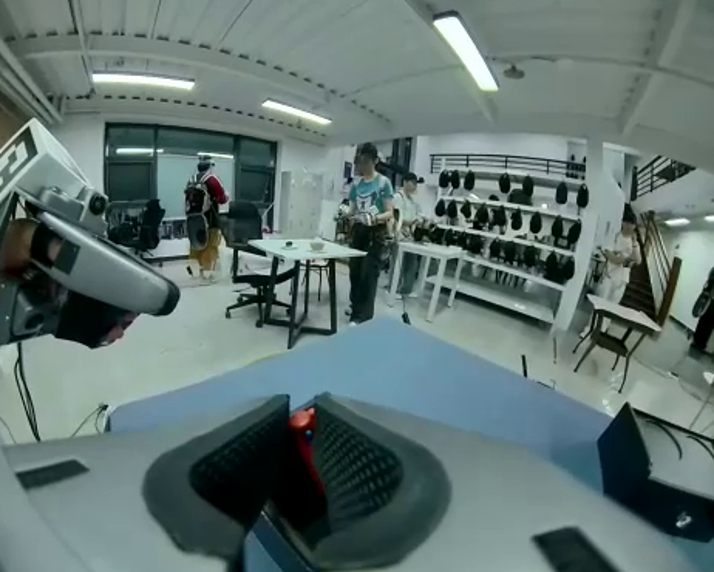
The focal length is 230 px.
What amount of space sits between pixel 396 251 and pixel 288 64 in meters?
2.579

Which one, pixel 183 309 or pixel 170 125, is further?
pixel 170 125

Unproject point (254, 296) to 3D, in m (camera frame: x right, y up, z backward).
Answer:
(-0.955, -0.101, -2.035)

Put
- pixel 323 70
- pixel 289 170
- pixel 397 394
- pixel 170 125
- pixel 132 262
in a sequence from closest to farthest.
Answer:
pixel 132 262
pixel 397 394
pixel 323 70
pixel 170 125
pixel 289 170

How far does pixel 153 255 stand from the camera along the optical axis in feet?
9.575

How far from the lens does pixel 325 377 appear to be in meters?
0.365

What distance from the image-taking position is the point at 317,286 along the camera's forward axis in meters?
3.076

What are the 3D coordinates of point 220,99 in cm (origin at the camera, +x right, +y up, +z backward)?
(-195.4, 289.9, -255.9)

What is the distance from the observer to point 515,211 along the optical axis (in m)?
2.713

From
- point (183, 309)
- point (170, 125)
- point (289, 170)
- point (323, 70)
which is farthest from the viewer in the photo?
point (289, 170)

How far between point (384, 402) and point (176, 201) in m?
4.398

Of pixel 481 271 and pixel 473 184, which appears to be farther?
pixel 481 271

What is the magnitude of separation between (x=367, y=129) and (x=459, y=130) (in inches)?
65.05

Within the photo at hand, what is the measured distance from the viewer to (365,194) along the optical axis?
182.6 cm

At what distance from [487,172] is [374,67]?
74.80 inches

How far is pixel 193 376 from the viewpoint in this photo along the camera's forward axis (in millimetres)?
1185

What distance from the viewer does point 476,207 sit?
3.034m

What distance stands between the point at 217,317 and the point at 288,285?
3.522ft

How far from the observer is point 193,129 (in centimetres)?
286.5

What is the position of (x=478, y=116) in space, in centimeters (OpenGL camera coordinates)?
(193.5, 247.1, -296.9)

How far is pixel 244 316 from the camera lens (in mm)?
1986

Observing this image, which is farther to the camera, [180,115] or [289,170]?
[289,170]

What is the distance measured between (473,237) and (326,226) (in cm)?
279.3
